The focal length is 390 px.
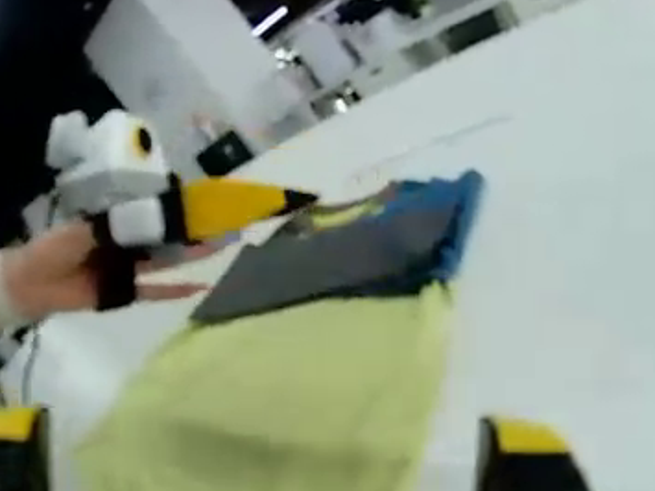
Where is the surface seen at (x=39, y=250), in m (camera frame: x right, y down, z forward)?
(-0.190, 0.004, 0.207)

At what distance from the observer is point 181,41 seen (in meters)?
2.587

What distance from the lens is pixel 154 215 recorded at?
18.1 centimetres

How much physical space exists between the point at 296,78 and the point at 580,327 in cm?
279.9

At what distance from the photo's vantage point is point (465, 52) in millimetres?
917

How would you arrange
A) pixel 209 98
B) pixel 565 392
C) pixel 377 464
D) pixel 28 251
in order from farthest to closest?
pixel 209 98 → pixel 28 251 → pixel 377 464 → pixel 565 392

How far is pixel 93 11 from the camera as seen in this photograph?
8.607 feet

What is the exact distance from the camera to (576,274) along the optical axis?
198 millimetres

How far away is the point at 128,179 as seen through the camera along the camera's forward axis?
23.0cm

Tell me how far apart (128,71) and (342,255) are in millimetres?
3411

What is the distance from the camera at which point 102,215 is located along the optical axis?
0.677ft

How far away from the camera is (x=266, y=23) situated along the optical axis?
5.394 meters

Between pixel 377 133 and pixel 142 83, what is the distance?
2999mm

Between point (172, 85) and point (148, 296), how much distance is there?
10.164 ft

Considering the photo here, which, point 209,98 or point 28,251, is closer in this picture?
point 28,251

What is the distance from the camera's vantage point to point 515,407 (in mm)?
159

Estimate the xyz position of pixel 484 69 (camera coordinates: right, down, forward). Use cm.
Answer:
(32.7, -34.2, 67.5)

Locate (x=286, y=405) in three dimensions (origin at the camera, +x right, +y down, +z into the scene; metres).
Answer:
(-0.024, 0.109, 0.247)

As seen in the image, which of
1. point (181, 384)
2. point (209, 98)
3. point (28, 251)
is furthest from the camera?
point (209, 98)

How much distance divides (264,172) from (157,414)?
85.0cm

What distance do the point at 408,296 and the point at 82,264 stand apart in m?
0.234

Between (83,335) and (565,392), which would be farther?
(83,335)

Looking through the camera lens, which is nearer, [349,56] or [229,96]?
[349,56]
